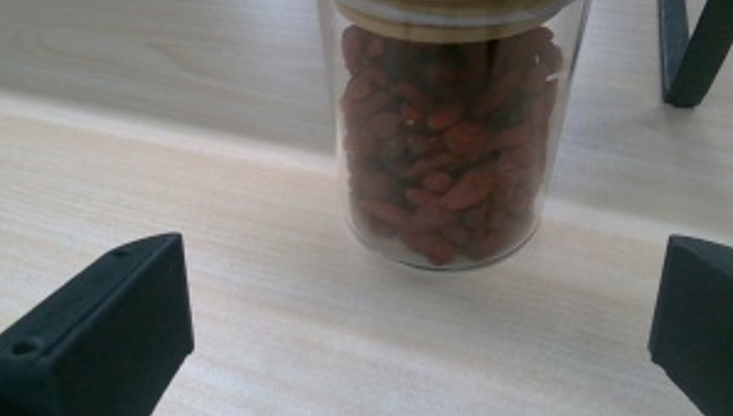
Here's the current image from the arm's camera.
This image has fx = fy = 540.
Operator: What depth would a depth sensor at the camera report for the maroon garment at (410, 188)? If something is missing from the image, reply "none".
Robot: none
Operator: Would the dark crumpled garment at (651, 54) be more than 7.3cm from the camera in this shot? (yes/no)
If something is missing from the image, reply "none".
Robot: none
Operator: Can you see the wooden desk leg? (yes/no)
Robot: no
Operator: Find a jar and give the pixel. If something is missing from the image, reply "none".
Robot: (453, 97)
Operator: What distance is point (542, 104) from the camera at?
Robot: Roughly 16.9cm.
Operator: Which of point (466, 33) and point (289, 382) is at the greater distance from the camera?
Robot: My answer is point (289, 382).
